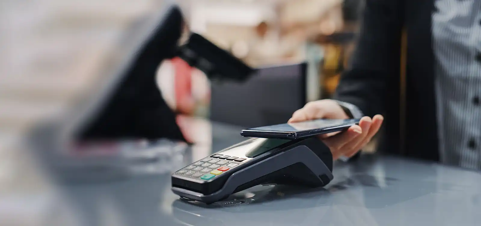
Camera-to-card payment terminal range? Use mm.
486
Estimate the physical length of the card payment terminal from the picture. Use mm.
172
